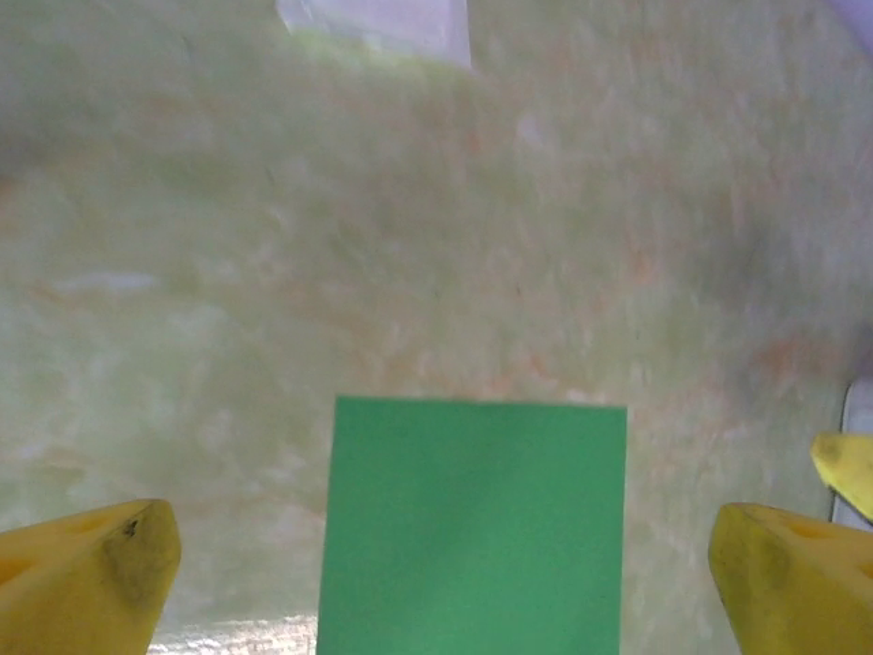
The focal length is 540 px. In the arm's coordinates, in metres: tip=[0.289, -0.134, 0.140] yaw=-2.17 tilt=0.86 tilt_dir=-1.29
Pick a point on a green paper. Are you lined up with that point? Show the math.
Green paper: at (474, 538)
Going straight down, the gripper lands at: (240, 435)
Offset right in the picture: about 0.114 m
Offset up in the picture: about -0.054 m
Picture right, in the arm's axes = (cos(yaw), sin(yaw)) = (cos(-2.17), sin(-2.17)) = (-0.564, -0.826)
Picture up, in the arm's axes = (-sin(yaw), cos(yaw)) = (0.826, -0.564)
Move = offset right * picture right + offset up * picture up = 0.114 * (-0.564, -0.826) + (-0.054) * (0.826, -0.564) = (-0.109, -0.064) m
Goal = tip + move = (0.289, -0.134) + (-0.109, -0.064) = (0.180, -0.198) m
Distance to move = sqrt((-0.109)^2 + (-0.064)^2) = 0.126 m
Lined up (within 0.02 m)? 0.126 >= 0.02, so no
